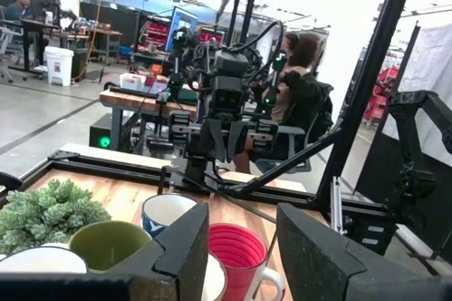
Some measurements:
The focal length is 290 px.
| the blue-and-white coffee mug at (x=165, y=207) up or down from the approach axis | down |
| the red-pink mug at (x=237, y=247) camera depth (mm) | 385 |
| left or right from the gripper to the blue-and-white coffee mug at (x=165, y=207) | left |
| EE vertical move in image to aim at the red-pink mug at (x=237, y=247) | down |
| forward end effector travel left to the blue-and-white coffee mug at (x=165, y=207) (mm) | 266 |
